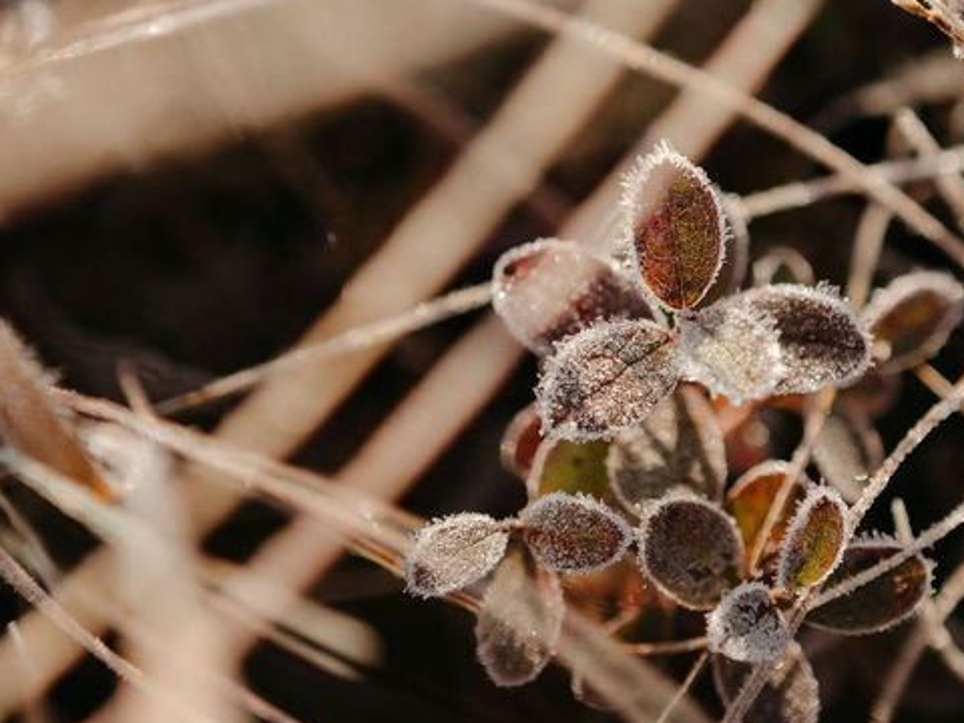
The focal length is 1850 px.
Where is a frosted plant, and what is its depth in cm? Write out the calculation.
Position in the image: (675, 282)
Endpoints: (495, 302), (864, 330)
Span in the image = sqrt((864 - 495)^2 + (330 - 302)^2) = 370 px
True span: about 2.2 cm
Distance from the camera = focal length * true span / span in the image = 1850 * 2.2 / 370 = 11.0 cm
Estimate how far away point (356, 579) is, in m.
0.127
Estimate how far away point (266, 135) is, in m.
0.145
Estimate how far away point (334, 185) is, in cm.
14.5
